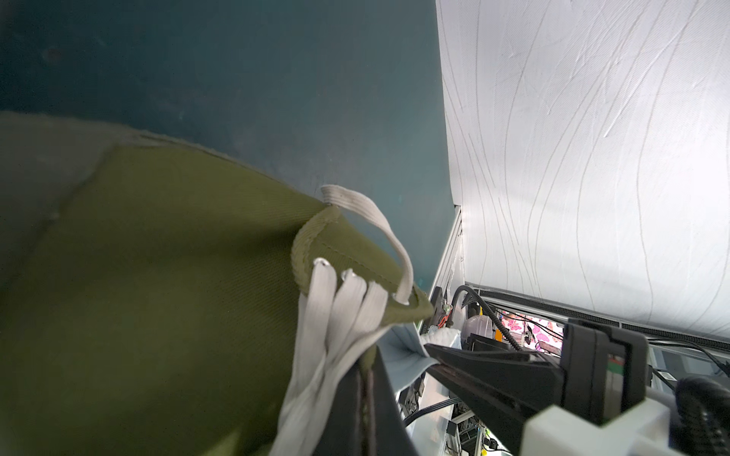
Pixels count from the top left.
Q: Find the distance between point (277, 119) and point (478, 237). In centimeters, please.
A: 61.0
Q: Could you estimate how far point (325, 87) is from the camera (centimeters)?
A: 17.7
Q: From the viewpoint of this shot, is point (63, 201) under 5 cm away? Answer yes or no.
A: no
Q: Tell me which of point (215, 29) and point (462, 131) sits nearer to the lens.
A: point (215, 29)
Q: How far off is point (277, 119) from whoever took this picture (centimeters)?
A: 14.7
